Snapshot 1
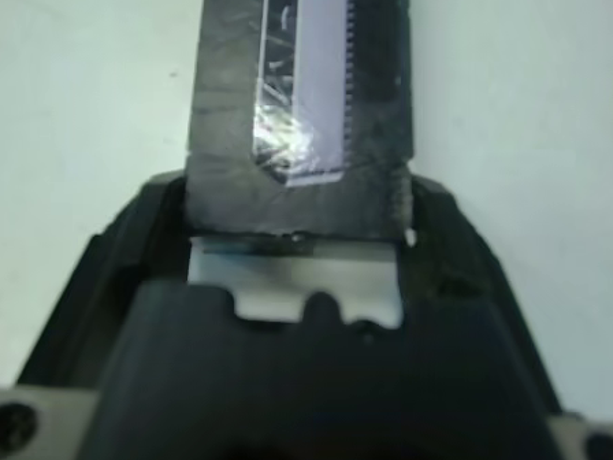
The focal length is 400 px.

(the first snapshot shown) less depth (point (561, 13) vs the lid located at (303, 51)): The lid located at (303, 51)
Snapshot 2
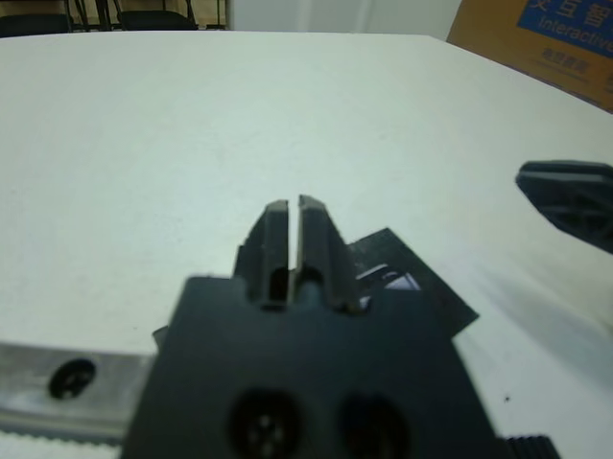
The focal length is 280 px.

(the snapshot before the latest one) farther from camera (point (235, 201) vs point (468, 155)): Point (468, 155)
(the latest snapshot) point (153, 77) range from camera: 31 centimeters
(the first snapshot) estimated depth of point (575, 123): 13 centimeters
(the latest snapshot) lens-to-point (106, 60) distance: 32 centimeters
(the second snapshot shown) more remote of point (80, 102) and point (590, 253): Point (80, 102)
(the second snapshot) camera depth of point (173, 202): 17 centimeters
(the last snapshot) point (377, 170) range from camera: 23 centimeters
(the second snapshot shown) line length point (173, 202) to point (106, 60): 29 centimeters
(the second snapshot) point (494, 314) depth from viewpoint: 15 centimeters
